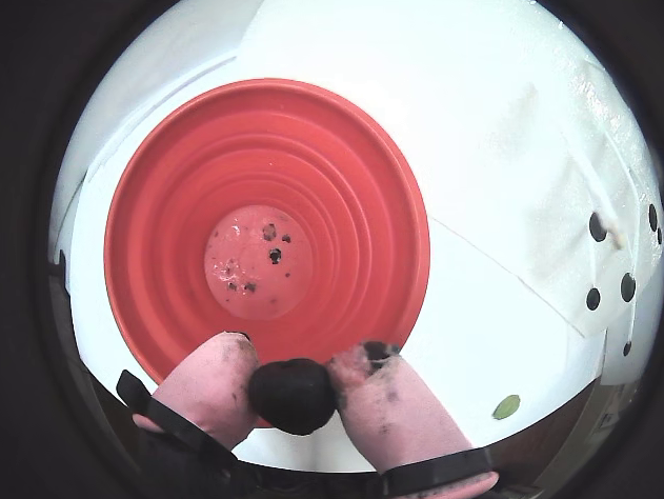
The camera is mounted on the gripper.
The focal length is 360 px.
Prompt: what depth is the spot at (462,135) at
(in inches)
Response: The depth is 6.5 inches.

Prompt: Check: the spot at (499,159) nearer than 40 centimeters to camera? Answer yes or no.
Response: Yes

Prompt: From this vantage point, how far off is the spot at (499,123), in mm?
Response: Estimated at 169 millimeters.

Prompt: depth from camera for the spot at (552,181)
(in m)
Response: 0.167 meters or so.

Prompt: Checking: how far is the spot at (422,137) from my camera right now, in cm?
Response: 16.4 centimeters or so.

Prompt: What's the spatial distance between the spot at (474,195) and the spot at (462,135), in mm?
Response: Roughly 27 millimeters.

